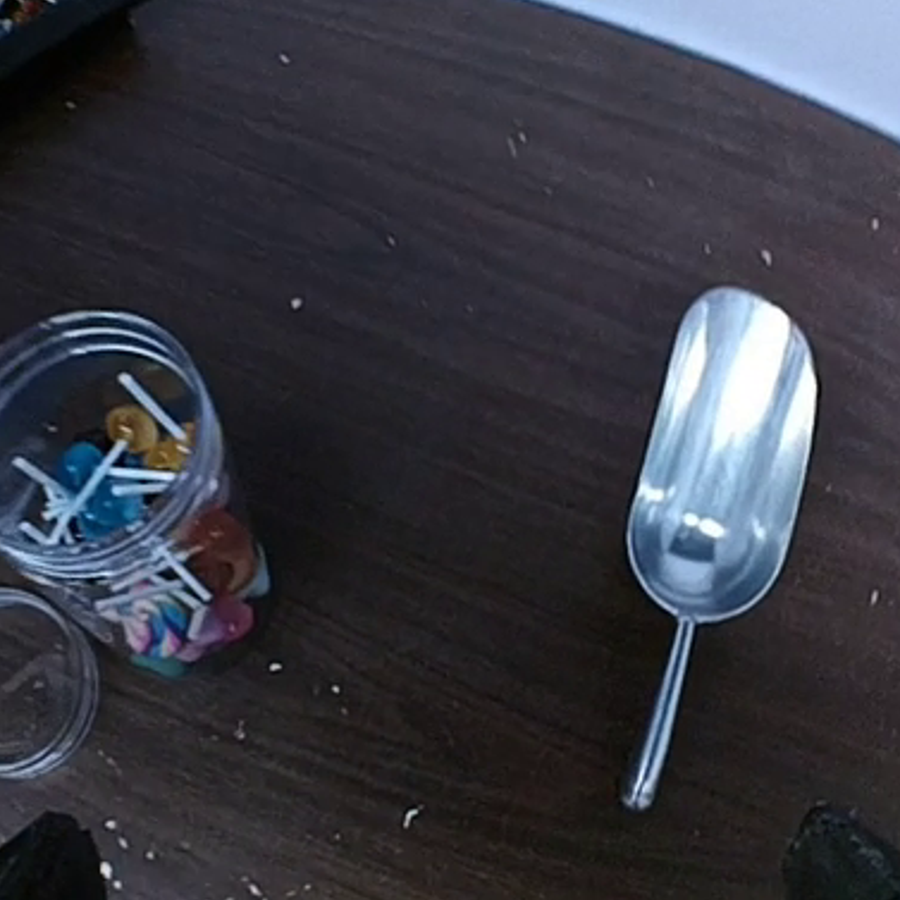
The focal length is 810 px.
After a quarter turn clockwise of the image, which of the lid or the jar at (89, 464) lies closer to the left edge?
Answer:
The lid
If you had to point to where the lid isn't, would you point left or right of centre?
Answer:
Right
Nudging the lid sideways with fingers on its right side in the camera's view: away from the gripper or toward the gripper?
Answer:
Away from the gripper
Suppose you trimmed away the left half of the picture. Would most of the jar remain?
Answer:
No
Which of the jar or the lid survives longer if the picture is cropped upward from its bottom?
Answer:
The jar
